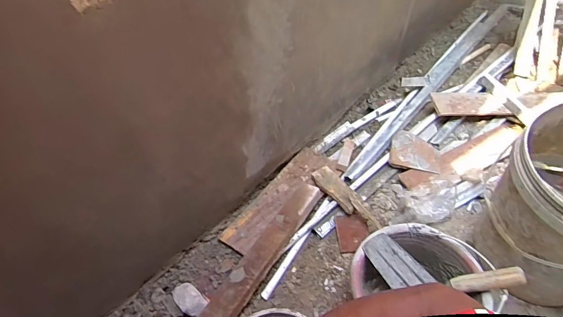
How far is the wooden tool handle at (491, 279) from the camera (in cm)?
68.2
